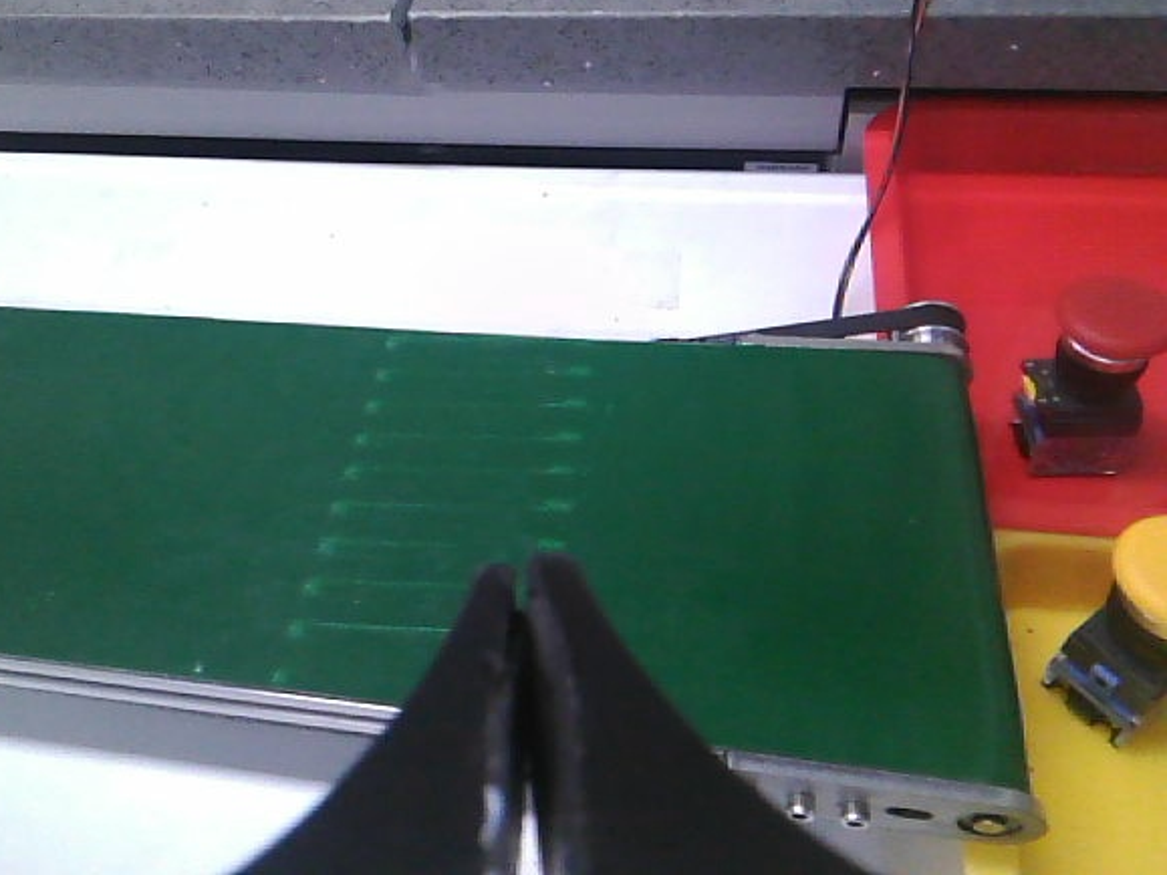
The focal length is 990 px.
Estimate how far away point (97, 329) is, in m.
0.408
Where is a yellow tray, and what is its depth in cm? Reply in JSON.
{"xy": [1101, 793], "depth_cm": 30.9}
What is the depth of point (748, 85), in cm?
49.1
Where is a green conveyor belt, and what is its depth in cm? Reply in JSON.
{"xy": [214, 501], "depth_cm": 34.2}
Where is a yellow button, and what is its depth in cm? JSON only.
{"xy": [1141, 547], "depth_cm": 28.2}
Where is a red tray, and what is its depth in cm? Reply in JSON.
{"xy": [1020, 198], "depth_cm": 49.2}
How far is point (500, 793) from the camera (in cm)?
7.0
